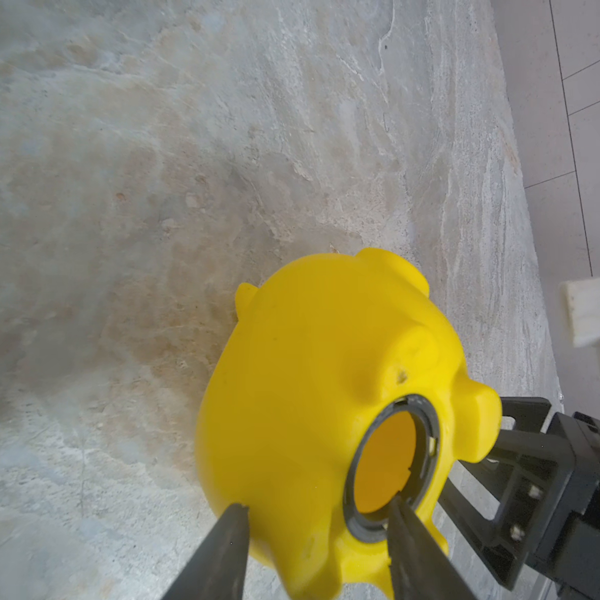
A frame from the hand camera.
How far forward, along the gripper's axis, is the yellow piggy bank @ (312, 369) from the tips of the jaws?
1.5cm.

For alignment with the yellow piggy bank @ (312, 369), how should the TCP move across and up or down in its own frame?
0.2cm left, 3.5cm up.

